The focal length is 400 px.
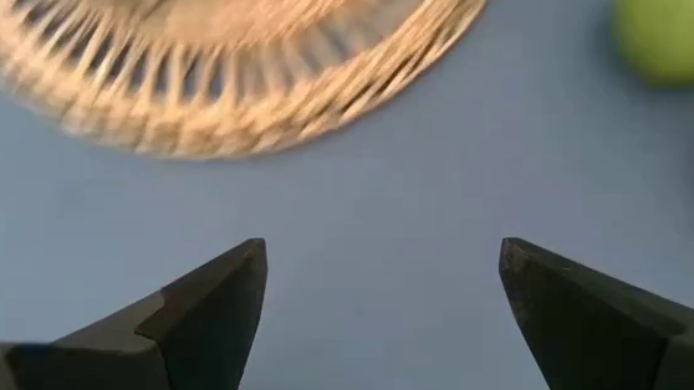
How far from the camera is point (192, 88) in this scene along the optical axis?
22.7 centimetres

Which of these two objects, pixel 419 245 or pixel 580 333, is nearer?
pixel 580 333

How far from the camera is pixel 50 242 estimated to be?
0.217 metres

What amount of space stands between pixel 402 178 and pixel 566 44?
0.123 metres

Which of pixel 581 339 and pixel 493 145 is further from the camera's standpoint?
pixel 493 145

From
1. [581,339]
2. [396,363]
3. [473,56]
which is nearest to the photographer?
[581,339]

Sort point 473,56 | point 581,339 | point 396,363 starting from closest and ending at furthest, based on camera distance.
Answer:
point 581,339
point 396,363
point 473,56

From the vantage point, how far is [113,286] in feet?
0.696

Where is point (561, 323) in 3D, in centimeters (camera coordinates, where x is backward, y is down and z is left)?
(-8.0, 2.6, -4.3)

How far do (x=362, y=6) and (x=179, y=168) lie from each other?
14.0 cm

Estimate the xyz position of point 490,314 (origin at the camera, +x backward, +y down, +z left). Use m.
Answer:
(-0.204, 0.061, -0.073)

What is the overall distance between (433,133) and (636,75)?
119 mm

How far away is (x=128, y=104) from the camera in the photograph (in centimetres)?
22.6

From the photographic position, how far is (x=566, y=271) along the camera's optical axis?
81mm

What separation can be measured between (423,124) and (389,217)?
55 mm

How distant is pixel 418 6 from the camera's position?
9.07 inches

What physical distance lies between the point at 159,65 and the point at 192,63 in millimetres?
19

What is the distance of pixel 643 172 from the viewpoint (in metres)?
0.213

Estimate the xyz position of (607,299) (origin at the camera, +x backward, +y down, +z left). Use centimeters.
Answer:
(-6.8, 1.8, -4.4)

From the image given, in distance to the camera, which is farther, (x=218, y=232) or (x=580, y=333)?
(x=218, y=232)

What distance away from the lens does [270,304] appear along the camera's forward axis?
0.208 m

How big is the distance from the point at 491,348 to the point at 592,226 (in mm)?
83

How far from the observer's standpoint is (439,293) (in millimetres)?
207
